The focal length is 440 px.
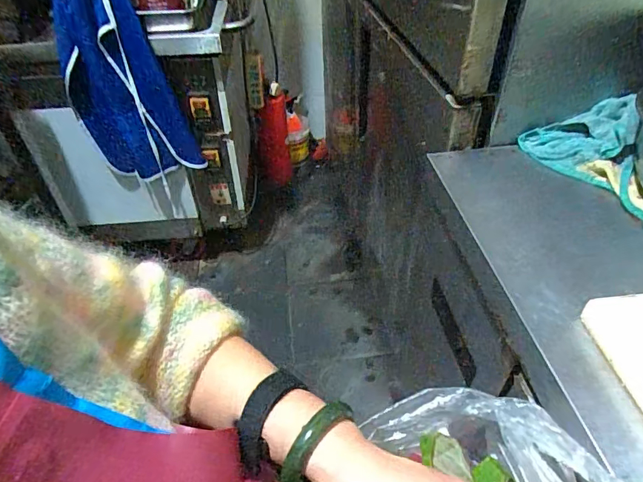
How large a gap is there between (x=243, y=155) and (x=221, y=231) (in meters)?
0.329

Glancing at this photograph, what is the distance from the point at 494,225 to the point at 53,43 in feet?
3.449

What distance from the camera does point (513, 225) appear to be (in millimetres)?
485

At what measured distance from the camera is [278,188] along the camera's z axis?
1754mm

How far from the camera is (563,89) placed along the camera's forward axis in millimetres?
563

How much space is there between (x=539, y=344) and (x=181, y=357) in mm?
299

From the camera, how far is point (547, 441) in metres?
0.317

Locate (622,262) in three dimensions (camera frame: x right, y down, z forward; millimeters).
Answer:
(301, 22, 440)

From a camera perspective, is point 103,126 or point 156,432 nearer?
point 156,432

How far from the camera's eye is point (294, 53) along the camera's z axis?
1624 millimetres

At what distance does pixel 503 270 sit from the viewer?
43.6cm

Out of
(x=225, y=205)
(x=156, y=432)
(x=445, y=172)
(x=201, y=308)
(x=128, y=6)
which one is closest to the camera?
(x=156, y=432)

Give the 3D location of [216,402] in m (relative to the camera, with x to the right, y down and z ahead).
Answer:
(-0.082, 0.127, 0.345)

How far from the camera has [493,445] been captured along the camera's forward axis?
1.223 feet

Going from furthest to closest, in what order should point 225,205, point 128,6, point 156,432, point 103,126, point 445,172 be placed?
1. point 225,205
2. point 103,126
3. point 128,6
4. point 445,172
5. point 156,432

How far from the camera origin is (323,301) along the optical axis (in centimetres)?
141.2

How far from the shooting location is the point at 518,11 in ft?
1.619

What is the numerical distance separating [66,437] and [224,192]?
1.160 m

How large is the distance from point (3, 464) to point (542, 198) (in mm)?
537

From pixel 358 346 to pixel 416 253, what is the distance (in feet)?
1.063

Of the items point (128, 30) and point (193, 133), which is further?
point (193, 133)

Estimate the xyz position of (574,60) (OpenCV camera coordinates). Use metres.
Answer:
(0.310, -0.222, 0.540)

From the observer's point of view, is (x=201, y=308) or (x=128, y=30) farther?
(x=128, y=30)
